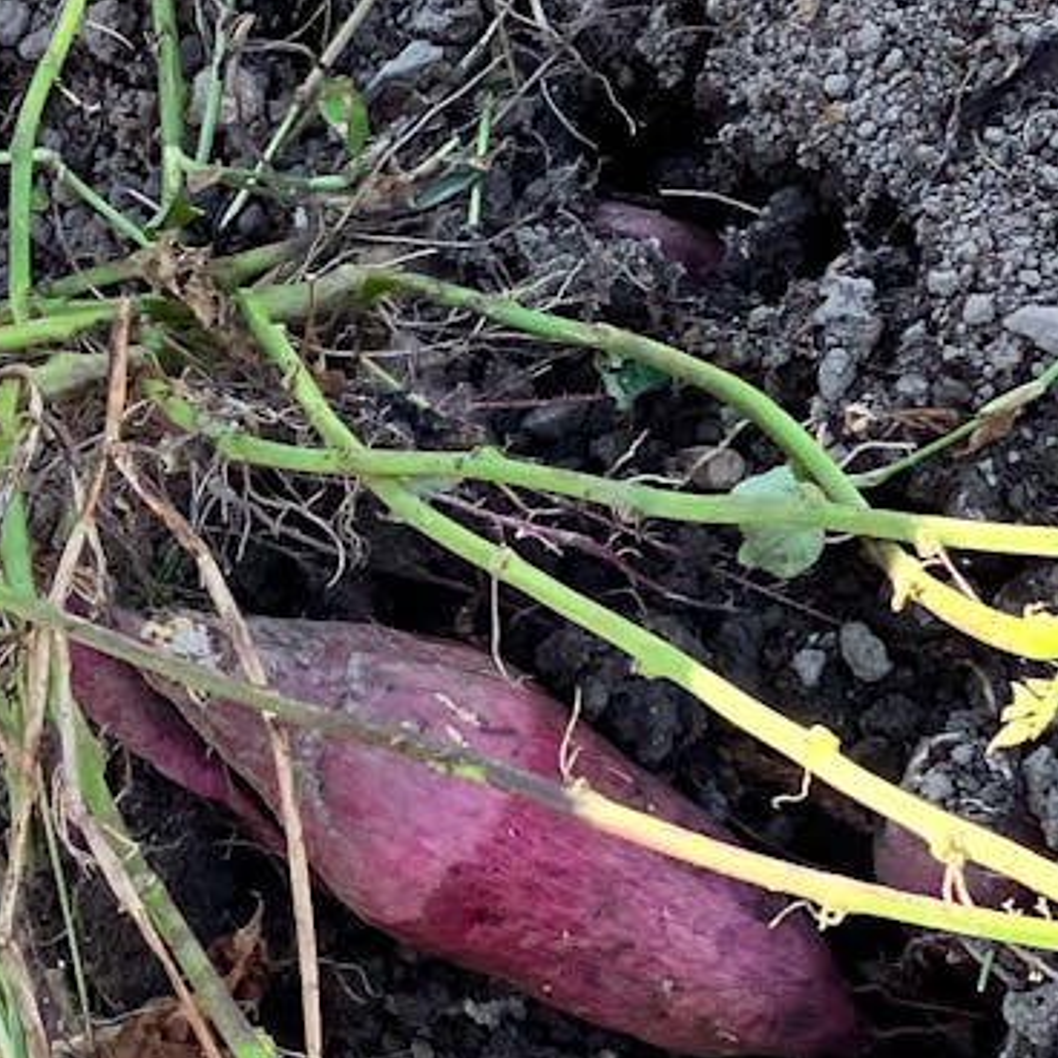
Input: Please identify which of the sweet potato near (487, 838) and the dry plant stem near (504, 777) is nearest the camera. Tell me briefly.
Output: The dry plant stem is closer.
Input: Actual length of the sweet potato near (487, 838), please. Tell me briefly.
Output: My estimate is 207 mm.
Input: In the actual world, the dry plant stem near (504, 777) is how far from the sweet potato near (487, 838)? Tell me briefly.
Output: Roughly 137 mm in a straight line.
